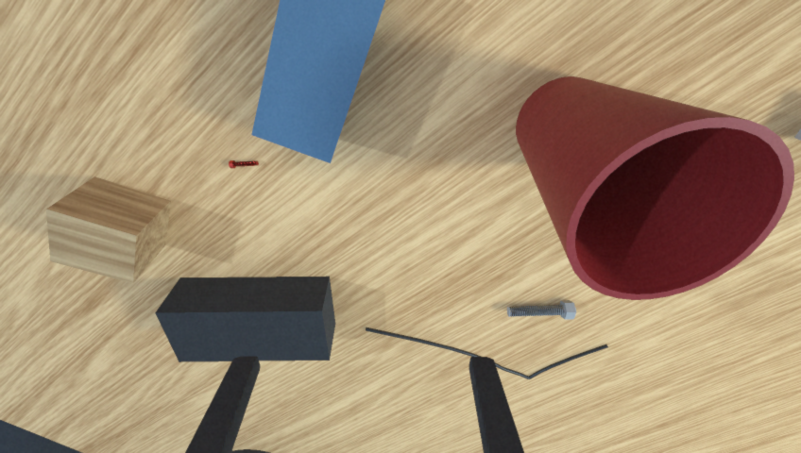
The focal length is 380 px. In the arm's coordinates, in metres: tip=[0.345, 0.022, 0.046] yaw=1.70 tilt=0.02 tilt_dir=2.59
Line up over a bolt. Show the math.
Bolt: pixel (242, 163)
Going straight down, the gripper lands at: (378, 174)
Error right in the image ≈ -0.078 m
Error up in the image ≈ 0.009 m
Image right, in the arm's axes = (cos(yaw), sin(yaw)) = (cos(1.70), sin(1.70)) = (-0.129, 0.992)
Image up, in the arm's axes = (-sin(yaw), cos(yaw)) = (-0.992, -0.129)
Move = error right · image right + error up · image up = -0.078 · (-0.129, 0.992) + 0.009 · (-0.992, -0.129) = (0.001, -0.079) m
Goal = tip + move = (0.345, 0.022) + (0.001, -0.079) = (0.346, -0.057) m
Distance to move = √(0.001² + (-0.079)²) = 0.079 m
Lined up already (within 0.02 m)? 0.079 ≥ 0.02, so no
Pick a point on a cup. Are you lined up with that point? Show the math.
Cup: pixel (656, 193)
Going straight down, the gripper lands at: (378, 174)
Error right in the image ≈ 0.129 m
Error up in the image ≈ 0.020 m (as if seen from straight overhead; perspective puts the point's pixel below the landing spot)
Image right, in the arm's axes = (cos(yaw), sin(yaw)) = (cos(1.70), sin(1.70)) = (-0.129, 0.992)
Image up, in the arm's axes = (-sin(yaw), cos(yaw)) = (-0.992, -0.129)
Move = error right · image right + error up · image up = 0.129 · (-0.129, 0.992) + 0.020 · (-0.992, -0.129) = (-0.036, 0.125) m
Goal = tip + move = (0.345, 0.022) + (-0.036, 0.125) = (0.309, 0.147) m
Distance to move = √((-0.036)² + 0.125²) = 0.130 m
Lined up (within 0.02 m)? 0.130 ≥ 0.02, so no
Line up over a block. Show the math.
Block: pixel (314, 72)
Going straight down, the gripper lands at: (378, 174)
Error right in the image ≈ -0.025 m
Error up in the image ≈ 0.066 m
Image right, in the arm's axes = (cos(yaw), sin(yaw)) = (cos(1.70), sin(1.70)) = (-0.129, 0.992)
Image up, in the arm's axes = (-sin(yaw), cos(yaw)) = (-0.992, -0.129)
Move = error right · image right + error up · image up = -0.025 · (-0.129, 0.992) + 0.066 · (-0.992, -0.129) = (-0.062, -0.033) m
Goal = tip + move = (0.345, 0.022) + (-0.062, -0.033) = (0.283, -0.011) m
Distance to move = √((-0.062)² + (-0.033)²) = 0.070 m
Lined up already (within 0.02 m)? 0.070 ≥ 0.02, so no
